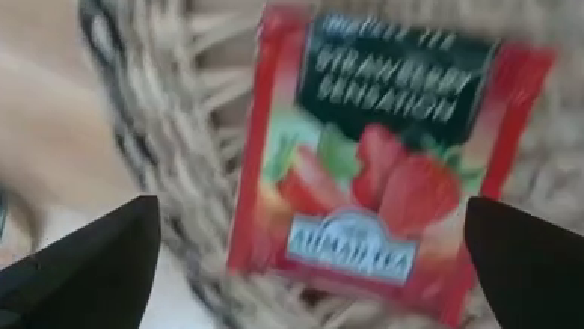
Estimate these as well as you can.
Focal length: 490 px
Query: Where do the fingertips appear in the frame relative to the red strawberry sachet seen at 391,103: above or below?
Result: Below
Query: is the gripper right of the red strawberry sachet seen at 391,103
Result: Nope
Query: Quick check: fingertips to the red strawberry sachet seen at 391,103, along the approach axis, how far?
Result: 0.015 metres
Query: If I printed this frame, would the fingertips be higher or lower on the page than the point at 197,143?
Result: Lower
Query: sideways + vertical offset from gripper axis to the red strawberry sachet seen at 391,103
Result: Right 0.019 metres; up 0.020 metres
